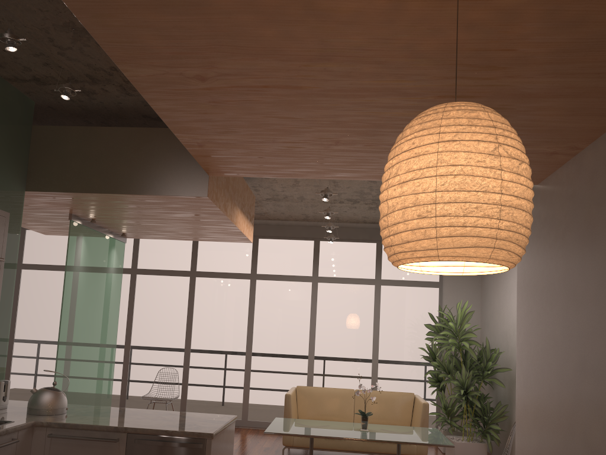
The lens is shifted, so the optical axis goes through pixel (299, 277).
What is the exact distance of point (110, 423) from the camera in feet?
11.4

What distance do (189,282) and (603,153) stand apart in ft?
22.2

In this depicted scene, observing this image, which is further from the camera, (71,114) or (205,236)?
(205,236)

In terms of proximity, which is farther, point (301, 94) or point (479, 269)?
point (301, 94)

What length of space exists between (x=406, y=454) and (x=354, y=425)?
0.95m

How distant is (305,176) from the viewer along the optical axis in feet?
13.6

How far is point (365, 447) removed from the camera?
6.39 m

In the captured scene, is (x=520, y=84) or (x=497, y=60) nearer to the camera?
(x=497, y=60)

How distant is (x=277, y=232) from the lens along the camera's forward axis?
8631 mm

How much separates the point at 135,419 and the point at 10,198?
6.80 ft

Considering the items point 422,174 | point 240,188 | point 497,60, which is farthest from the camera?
point 240,188

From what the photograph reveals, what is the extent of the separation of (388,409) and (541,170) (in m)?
4.17

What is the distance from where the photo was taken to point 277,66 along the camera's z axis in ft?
8.01

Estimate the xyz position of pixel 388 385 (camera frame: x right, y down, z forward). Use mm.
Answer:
(1411, 1700, 8257)

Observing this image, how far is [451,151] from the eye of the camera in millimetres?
1288

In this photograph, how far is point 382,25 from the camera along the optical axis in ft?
6.82

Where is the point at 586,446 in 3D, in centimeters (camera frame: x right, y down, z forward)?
(168, 98, 305)

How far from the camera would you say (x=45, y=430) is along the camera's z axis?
3.42m

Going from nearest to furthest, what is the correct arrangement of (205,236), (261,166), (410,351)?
(261,166) → (205,236) → (410,351)

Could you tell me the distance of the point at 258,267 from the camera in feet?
28.3

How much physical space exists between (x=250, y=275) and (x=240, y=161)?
4862 millimetres

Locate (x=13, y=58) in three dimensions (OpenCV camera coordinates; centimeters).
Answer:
(-204, -157, 373)

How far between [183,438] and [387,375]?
5413 mm
